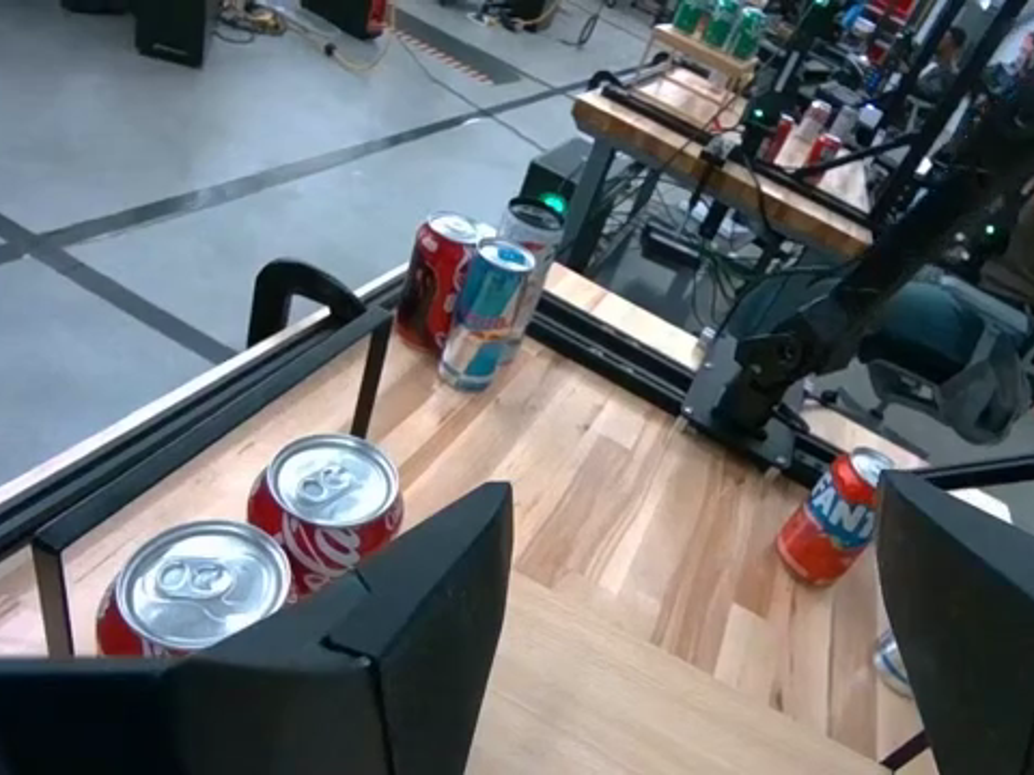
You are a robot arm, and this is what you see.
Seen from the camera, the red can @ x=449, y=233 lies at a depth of 610 millimetres.
